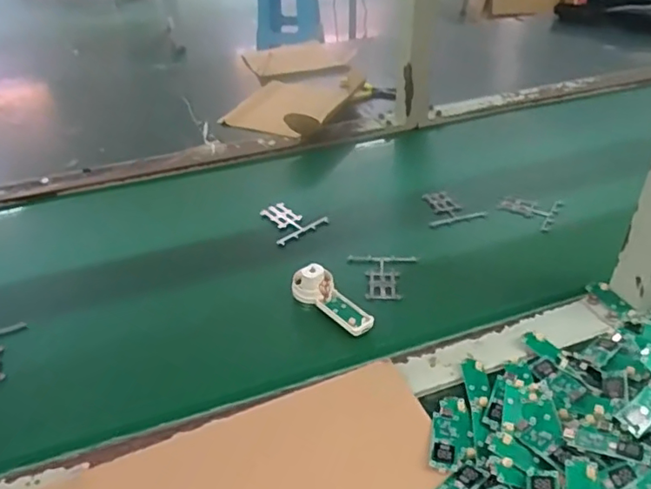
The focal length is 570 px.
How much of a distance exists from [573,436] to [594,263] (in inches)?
9.96

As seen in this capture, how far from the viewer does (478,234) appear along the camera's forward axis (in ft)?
2.080

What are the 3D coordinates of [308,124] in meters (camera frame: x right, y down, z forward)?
(-0.023, -0.166, 0.792)

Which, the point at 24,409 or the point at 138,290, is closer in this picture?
the point at 24,409

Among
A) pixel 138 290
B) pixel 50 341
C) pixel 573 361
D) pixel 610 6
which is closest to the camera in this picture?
pixel 573 361

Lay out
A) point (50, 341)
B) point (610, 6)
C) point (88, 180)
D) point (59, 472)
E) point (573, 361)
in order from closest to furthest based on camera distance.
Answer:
point (59, 472)
point (573, 361)
point (50, 341)
point (88, 180)
point (610, 6)

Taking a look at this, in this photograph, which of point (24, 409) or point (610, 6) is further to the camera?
point (610, 6)

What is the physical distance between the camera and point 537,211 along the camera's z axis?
66.4 centimetres

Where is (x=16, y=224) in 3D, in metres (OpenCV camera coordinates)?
(-0.387, -0.025, 0.717)

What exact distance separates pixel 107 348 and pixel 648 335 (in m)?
0.484

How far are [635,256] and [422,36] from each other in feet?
1.392

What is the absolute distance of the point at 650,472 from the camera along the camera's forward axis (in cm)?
35.4

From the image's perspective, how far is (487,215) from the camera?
0.656 m

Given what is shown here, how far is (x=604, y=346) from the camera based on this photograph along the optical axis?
46.7 centimetres

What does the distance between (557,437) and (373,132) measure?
54.1cm

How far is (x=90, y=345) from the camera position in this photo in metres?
0.540

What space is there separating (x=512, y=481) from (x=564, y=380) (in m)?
0.104

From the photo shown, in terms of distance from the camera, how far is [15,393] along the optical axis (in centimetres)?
48.1

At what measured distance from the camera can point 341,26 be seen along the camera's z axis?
270.0cm

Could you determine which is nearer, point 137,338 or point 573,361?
point 573,361

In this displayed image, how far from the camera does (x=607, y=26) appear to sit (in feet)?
3.966

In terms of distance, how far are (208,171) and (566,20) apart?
958 mm

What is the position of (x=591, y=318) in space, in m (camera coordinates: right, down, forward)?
(0.237, 0.065, 0.510)
